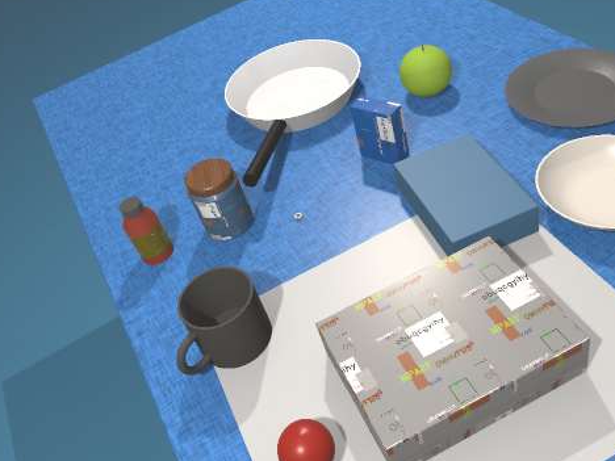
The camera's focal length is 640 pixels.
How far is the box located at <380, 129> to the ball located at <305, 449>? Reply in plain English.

Roughly 46.9cm.

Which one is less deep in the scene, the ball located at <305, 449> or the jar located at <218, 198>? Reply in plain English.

The ball is the nearer one.

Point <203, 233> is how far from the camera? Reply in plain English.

93.6cm or so.

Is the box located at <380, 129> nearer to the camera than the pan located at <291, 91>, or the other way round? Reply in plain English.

the box

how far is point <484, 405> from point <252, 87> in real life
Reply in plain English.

It comes to 75.3cm.

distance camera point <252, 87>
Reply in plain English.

Depth: 116.6cm.

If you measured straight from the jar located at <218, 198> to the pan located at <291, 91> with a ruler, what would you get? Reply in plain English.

Around 36.2cm, point to point.

